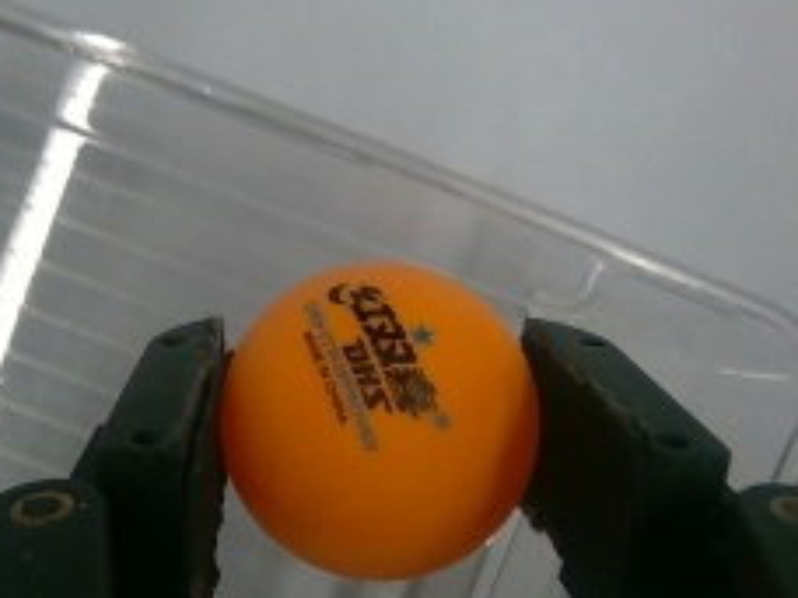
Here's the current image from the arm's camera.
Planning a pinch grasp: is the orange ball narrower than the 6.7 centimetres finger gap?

yep

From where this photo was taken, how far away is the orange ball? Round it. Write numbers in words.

seven centimetres

